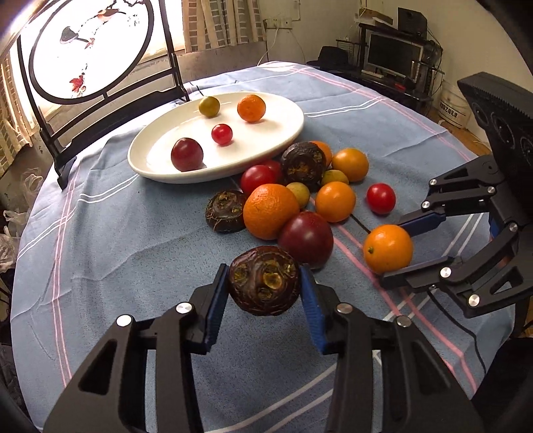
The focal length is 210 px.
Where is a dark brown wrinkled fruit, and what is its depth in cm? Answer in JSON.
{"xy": [263, 275], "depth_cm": 10.5}
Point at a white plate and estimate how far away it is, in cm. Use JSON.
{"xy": [256, 142], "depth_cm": 26.0}
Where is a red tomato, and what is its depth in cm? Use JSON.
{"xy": [380, 196], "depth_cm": 16.6}
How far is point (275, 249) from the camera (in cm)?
11.4
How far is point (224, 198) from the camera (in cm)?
17.7
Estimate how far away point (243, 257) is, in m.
0.112
